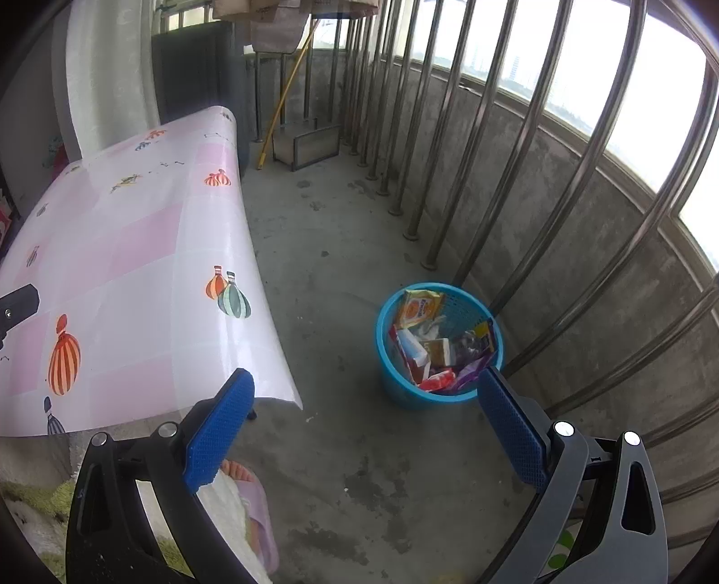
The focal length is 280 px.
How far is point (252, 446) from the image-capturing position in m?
0.53

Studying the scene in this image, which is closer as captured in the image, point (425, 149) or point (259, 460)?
point (259, 460)

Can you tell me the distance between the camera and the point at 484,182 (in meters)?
0.74

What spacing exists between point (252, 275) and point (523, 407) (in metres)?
0.25

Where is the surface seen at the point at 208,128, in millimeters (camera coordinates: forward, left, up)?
(446, 318, 342)

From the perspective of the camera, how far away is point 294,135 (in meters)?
1.17

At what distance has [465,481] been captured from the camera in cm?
50.7

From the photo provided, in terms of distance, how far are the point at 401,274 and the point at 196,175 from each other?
2.241ft

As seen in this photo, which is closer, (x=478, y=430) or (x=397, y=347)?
(x=397, y=347)

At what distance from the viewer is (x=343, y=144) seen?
1494 millimetres

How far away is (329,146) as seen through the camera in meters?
1.32

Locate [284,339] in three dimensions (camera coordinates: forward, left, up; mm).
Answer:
(704, 196, -125)

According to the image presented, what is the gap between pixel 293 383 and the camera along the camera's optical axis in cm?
22.4

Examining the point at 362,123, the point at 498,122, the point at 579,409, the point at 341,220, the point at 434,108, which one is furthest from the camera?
the point at 362,123

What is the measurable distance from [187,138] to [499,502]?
1071mm

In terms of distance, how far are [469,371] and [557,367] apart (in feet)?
1.11

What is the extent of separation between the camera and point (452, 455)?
54.8cm

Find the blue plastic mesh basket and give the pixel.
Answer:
(439, 348)
